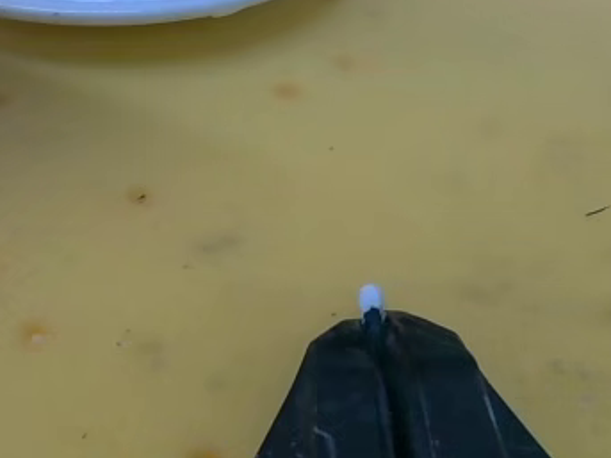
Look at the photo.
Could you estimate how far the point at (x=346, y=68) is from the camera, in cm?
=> 16.5 centimetres.
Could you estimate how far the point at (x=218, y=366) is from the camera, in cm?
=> 10.4 centimetres.
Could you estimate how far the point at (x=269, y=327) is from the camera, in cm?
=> 11.0 centimetres.
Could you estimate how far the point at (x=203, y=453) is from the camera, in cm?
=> 9.4 centimetres.
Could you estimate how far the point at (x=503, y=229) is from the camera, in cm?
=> 12.9 centimetres.
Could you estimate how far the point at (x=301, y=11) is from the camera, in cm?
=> 18.4 centimetres.
